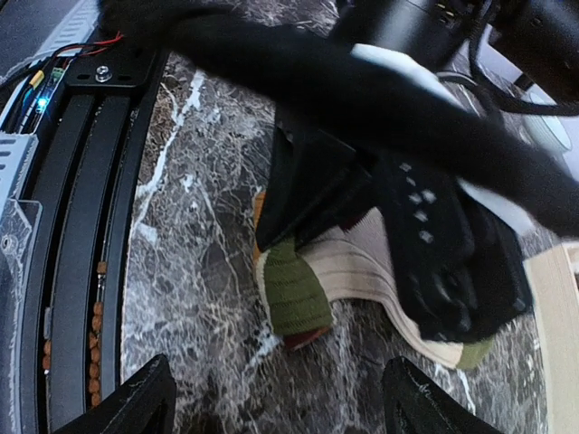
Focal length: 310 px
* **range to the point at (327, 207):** 14.0 cm
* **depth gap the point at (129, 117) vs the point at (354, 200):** 6.9 cm
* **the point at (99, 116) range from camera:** 18.9 cm
